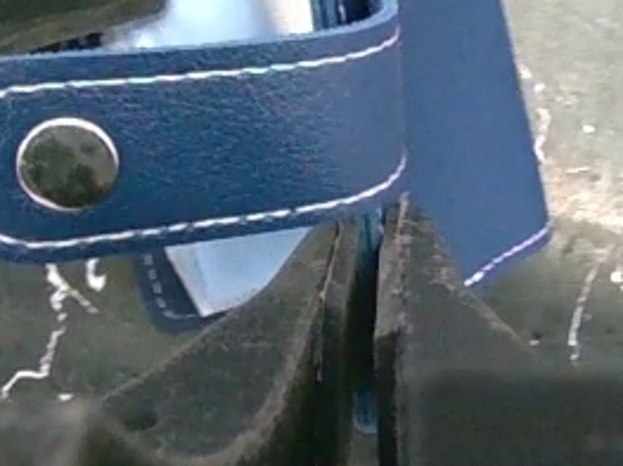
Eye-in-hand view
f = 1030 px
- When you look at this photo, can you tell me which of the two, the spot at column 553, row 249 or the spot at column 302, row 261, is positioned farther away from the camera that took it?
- the spot at column 553, row 249
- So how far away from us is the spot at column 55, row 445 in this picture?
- 4.1 cm
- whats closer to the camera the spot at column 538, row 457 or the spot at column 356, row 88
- the spot at column 538, row 457
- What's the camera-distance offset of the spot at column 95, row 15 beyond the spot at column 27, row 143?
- 6.7 cm
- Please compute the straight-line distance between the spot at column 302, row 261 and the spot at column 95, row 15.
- 7.2 cm
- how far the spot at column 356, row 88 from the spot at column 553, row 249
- 11.5 cm
